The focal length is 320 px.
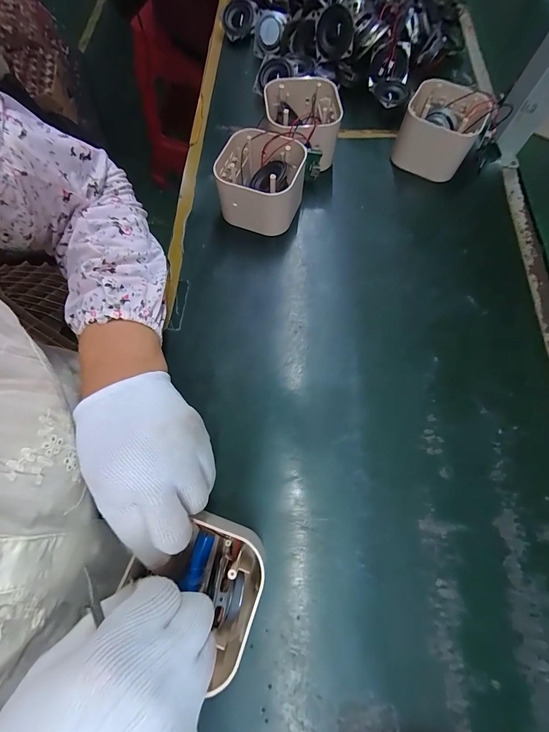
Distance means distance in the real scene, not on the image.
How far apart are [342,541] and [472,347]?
23.0cm

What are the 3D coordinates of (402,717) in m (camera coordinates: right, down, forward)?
(0.092, 0.253, 0.228)

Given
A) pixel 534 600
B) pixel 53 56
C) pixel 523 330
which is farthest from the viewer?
pixel 53 56

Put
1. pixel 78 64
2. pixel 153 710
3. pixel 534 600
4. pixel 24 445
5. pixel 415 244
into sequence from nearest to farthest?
pixel 153 710 → pixel 24 445 → pixel 534 600 → pixel 415 244 → pixel 78 64

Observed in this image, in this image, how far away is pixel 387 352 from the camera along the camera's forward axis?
1.060 ft

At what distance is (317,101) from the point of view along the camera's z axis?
15.26 inches

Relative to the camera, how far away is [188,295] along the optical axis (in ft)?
1.157

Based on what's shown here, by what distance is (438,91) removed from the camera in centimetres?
39.0

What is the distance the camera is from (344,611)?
9.91 inches

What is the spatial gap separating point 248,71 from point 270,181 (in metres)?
0.328

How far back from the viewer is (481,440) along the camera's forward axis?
0.976 ft

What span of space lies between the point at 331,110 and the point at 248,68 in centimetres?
21.5

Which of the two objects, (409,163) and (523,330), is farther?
(409,163)

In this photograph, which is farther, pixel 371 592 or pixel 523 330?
pixel 523 330

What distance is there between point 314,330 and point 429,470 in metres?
0.171

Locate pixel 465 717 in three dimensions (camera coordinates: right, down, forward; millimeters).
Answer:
(137, 252, 228)

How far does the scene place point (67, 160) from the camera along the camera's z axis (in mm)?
254

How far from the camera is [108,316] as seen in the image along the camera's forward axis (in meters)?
0.247

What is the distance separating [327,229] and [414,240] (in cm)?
10.4

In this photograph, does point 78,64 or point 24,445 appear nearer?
point 24,445

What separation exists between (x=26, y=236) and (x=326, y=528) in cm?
34.0

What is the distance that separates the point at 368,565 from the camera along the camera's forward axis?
0.263 meters

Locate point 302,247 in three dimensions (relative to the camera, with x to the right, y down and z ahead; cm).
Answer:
(3.3, -14.1, 37.6)
